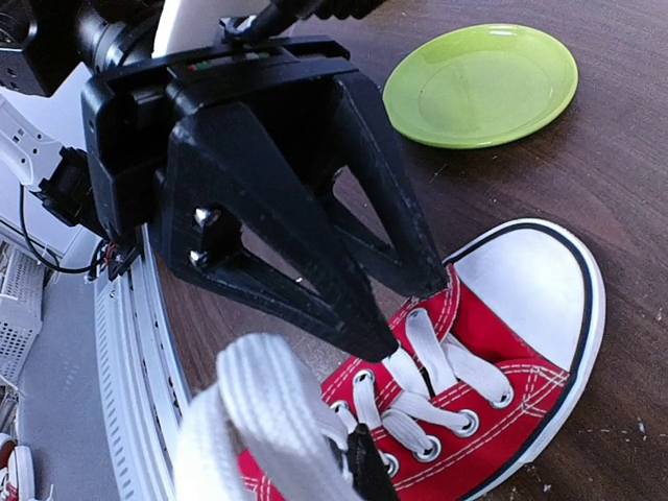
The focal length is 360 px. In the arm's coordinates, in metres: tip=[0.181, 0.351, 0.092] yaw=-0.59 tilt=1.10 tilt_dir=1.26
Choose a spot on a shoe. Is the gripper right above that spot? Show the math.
Shoe: pixel (483, 381)
Where the gripper would land: (345, 437)
Offset right in the image ≈ 0.037 m
Offset up in the image ≈ 0.016 m
Image right, in the arm's axes = (cos(yaw), sin(yaw)) = (cos(-0.59), sin(-0.59)) = (0.831, -0.556)
Image up, in the arm's axes = (-sin(yaw), cos(yaw)) = (0.556, 0.831)
Move = offset right * image right + offset up * image up = 0.037 * (0.831, -0.556) + 0.016 * (0.556, 0.831) = (0.040, -0.007) m
Target = tip + move = (0.181, 0.351) + (0.040, -0.007) = (0.221, 0.344) m
Distance to move = sqrt(0.040^2 + (-0.007)^2) = 0.041 m
Lined up (within 0.02 m)? 0.041 >= 0.02, so no
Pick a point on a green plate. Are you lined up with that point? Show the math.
Green plate: pixel (483, 86)
Where the gripper would land: (345, 437)
Offset right in the image ≈ 0.089 m
Offset up in the image ≈ 0.223 m
Image right, in the arm's axes = (cos(yaw), sin(yaw)) = (cos(-0.59), sin(-0.59)) = (0.831, -0.556)
Image up, in the arm's axes = (-sin(yaw), cos(yaw)) = (0.556, 0.831)
Move = offset right * image right + offset up * image up = 0.089 * (0.831, -0.556) + 0.223 * (0.556, 0.831) = (0.198, 0.136) m
Target = tip + move = (0.181, 0.351) + (0.198, 0.136) = (0.379, 0.487) m
Distance to move = sqrt(0.198^2 + 0.136^2) = 0.240 m
Lined up (within 0.02 m)? 0.240 >= 0.02, so no
